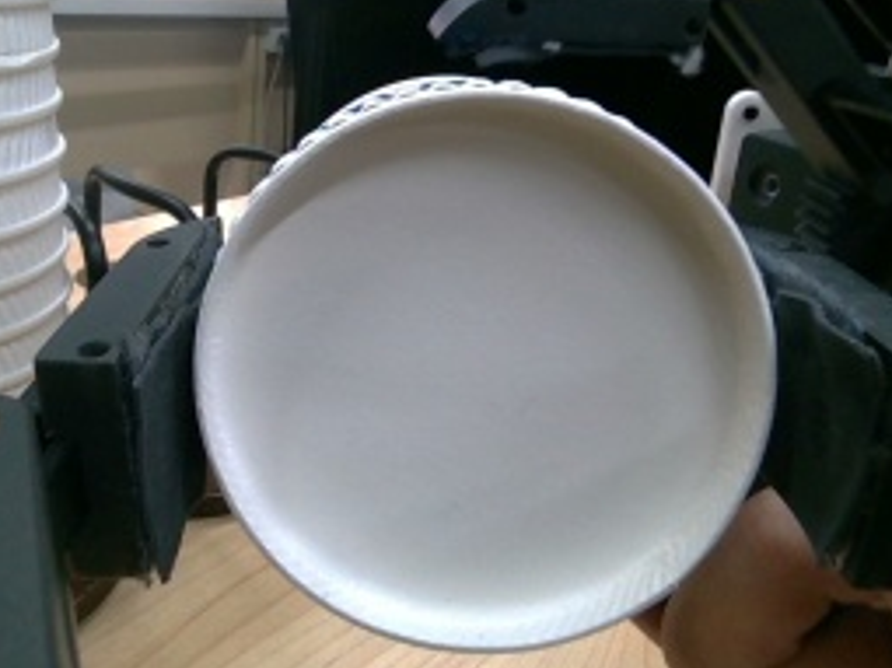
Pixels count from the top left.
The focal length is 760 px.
To grasp the paper cup at pixel (487, 340), the gripper must open about 6.3 cm.
The paper cup at pixel (487, 340) is at a depth of 8.7 cm.
